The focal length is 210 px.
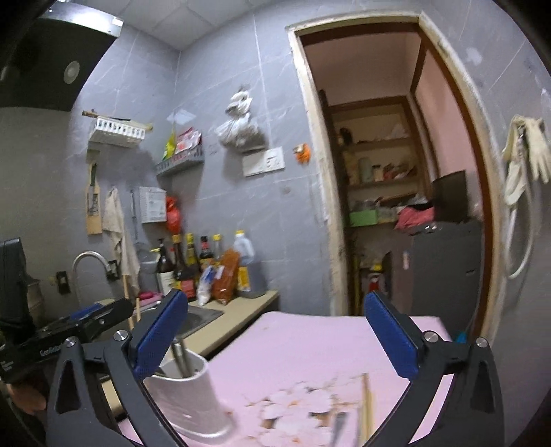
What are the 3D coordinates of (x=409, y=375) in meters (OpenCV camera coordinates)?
(0.051, 0.054, 0.052)

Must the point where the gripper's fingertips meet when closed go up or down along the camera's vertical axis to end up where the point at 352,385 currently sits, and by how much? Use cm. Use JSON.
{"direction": "down", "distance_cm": 21.3}

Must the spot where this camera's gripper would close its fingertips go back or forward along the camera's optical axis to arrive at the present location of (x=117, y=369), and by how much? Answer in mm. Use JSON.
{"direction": "back", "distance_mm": 85}

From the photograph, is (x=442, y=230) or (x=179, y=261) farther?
(x=442, y=230)

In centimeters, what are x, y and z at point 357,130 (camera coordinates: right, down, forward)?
(84.2, -99.5, 182.9)

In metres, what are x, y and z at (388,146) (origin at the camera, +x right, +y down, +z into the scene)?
(1.127, -0.809, 1.736)

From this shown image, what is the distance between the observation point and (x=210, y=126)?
0.90 m

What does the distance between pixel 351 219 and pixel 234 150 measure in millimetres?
1299

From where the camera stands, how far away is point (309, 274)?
767mm

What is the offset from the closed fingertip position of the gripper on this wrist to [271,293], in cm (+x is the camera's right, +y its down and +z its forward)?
(-0.9, 21.0, 65.9)

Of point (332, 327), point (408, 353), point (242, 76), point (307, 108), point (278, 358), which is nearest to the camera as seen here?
point (408, 353)

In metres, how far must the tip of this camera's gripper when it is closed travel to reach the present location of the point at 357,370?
0.30

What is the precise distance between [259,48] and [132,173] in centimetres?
87.0

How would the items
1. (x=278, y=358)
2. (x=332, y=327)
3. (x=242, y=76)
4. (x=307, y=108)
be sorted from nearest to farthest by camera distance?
(x=278, y=358)
(x=332, y=327)
(x=307, y=108)
(x=242, y=76)

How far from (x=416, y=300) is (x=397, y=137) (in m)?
1.50

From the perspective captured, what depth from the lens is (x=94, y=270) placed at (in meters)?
0.59

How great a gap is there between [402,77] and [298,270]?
214.6cm

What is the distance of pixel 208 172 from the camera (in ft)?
3.00

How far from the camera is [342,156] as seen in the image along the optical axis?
1898 millimetres

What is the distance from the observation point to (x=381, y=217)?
1.73 m

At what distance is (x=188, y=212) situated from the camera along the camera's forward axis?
984 millimetres

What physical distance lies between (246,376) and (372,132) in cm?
217.4

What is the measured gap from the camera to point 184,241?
100.2 cm

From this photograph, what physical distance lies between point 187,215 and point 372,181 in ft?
5.22

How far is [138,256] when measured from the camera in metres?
0.79

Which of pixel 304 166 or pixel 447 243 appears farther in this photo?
pixel 447 243
